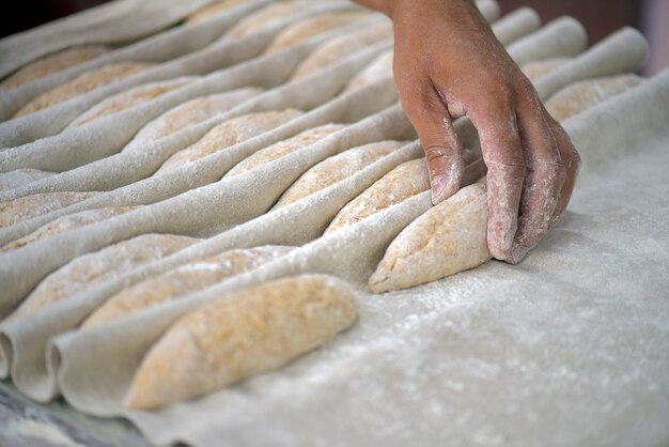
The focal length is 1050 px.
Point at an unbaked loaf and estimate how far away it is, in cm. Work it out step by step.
Pixel: (242, 337)
Opposite edges: (126, 395), (351, 290)
Span in pixels = √((351 − 126)² + (395 − 290)²) = 248 px
True span ≈ 18.0 cm
Depth = focal length × true span ÷ span in pixels = 1050 × 18.0 ÷ 248 = 76.2 cm
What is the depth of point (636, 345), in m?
0.81
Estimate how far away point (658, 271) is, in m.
0.90
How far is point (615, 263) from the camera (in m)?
0.91
